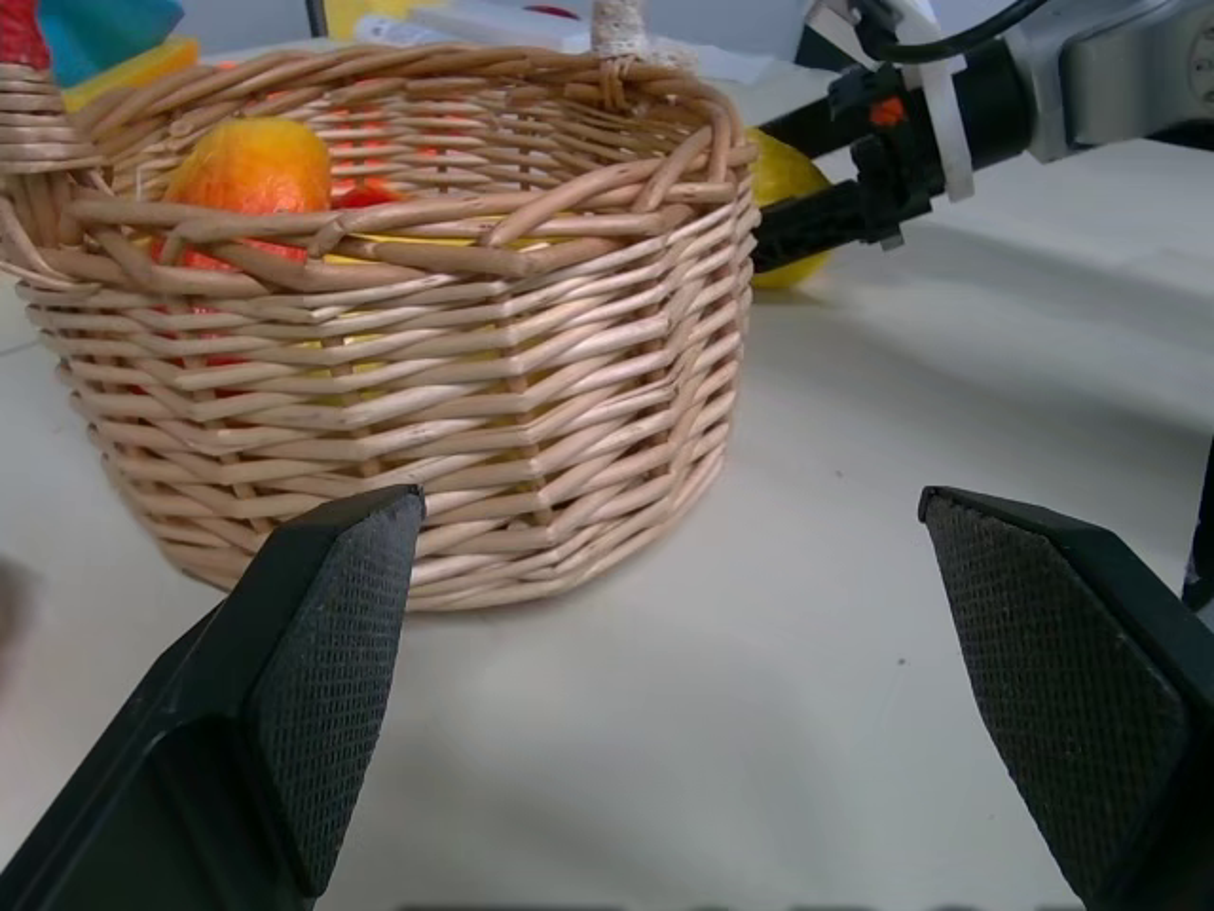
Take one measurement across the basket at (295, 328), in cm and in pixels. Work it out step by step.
Actual span ≈ 16.7 cm
Endpoints: (36, 328), (744, 328)
Apparent span = 744 − 36 = 708 px
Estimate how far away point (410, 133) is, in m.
0.293
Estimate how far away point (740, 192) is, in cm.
19.5
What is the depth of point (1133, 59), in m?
0.263
